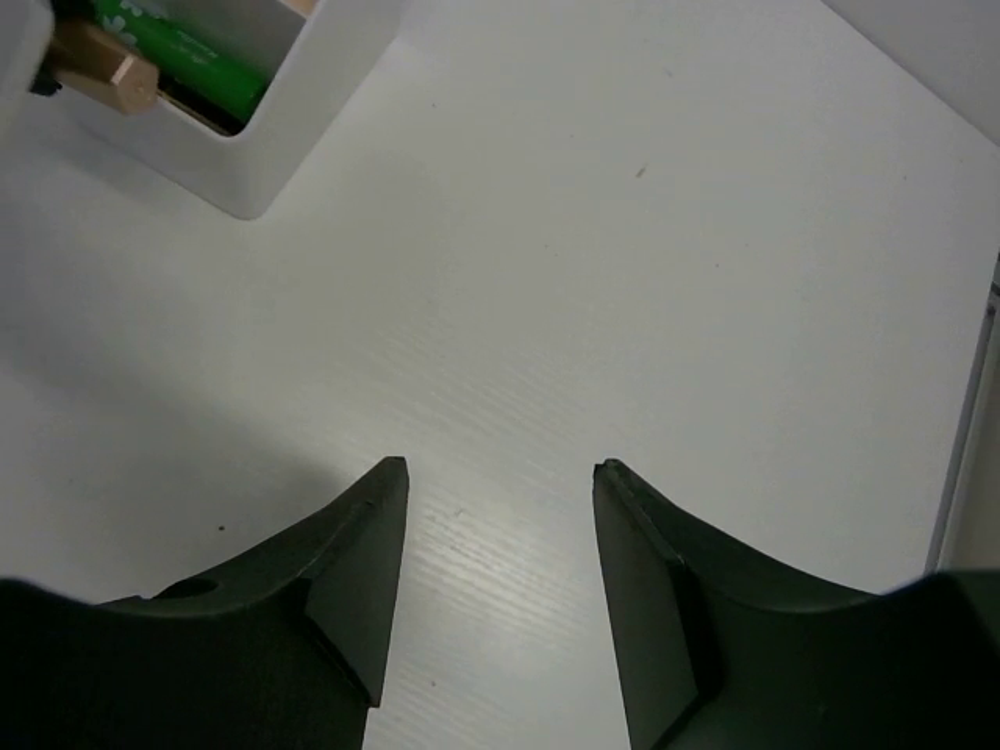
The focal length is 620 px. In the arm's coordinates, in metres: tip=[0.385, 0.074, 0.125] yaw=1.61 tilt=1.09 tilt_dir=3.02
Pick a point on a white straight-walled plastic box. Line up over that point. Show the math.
White straight-walled plastic box: pixel (321, 53)
Where the gripper would land: (411, 492)
Error right in the picture ≈ -0.050 m
Error up in the picture ≈ 0.163 m
Picture right, in the arm's axes = (cos(yaw), sin(yaw)) = (cos(1.61), sin(1.61)) = (-0.039, 0.999)
Picture up, in the arm's axes = (-sin(yaw), cos(yaw)) = (-0.999, -0.039)
Move = error right * picture right + error up * picture up = -0.050 * (-0.039, 0.999) + 0.163 * (-0.999, -0.039) = (-0.161, -0.056) m
Target = tip + move = (0.385, 0.074) + (-0.161, -0.056) = (0.224, 0.018) m
Length of the move = sqrt((-0.161)^2 + (-0.056)^2) = 0.170 m
Lined up before the move (within 0.02 m)? 0.170 >= 0.02, so no
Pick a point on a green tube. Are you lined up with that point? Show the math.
Green tube: pixel (235, 86)
Where the gripper would land: (411, 492)
Error right in the picture ≈ -0.083 m
Error up in the picture ≈ 0.158 m
Picture right, in the arm's axes = (cos(yaw), sin(yaw)) = (cos(1.61), sin(1.61)) = (-0.039, 0.999)
Picture up, in the arm's axes = (-sin(yaw), cos(yaw)) = (-0.999, -0.039)
Move = error right * picture right + error up * picture up = -0.083 * (-0.039, 0.999) + 0.158 * (-0.999, -0.039) = (-0.155, -0.089) m
Target = tip + move = (0.385, 0.074) + (-0.155, -0.089) = (0.230, -0.015) m
Length of the move = sqrt((-0.155)^2 + (-0.089)^2) = 0.179 m
Lined up (within 0.02 m)? 0.179 >= 0.02, so no
